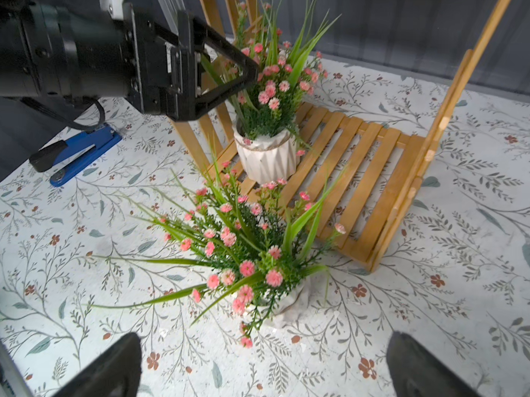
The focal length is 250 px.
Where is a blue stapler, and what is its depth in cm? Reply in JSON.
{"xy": [102, 137], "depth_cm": 50.8}
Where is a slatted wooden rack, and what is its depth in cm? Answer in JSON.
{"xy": [367, 247], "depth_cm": 32.0}
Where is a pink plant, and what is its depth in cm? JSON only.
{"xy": [273, 277], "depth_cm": 16.0}
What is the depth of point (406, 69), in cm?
52.3
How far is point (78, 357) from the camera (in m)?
0.33
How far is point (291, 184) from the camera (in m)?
0.39
